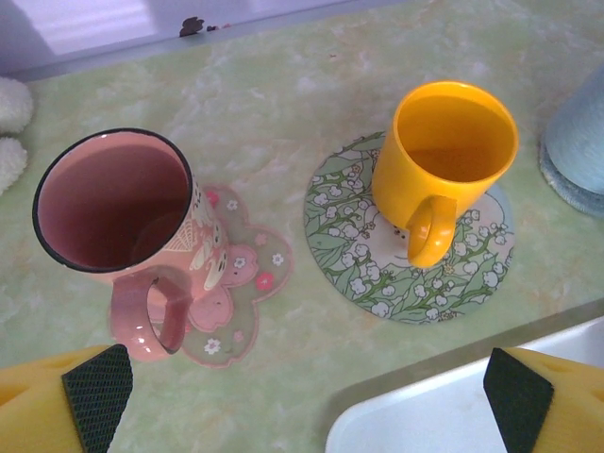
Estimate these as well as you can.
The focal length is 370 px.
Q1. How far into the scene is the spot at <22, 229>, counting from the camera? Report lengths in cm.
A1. ~32.3 centimeters

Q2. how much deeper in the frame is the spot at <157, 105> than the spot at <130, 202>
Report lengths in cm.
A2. ~10.5 centimeters

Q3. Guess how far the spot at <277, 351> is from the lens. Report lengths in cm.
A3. ~28.5 centimeters

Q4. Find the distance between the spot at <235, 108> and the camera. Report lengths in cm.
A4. ~37.0 centimeters

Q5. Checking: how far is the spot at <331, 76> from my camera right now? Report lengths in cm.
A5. ~38.4 centimeters

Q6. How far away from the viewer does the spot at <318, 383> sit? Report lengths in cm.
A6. ~27.6 centimeters

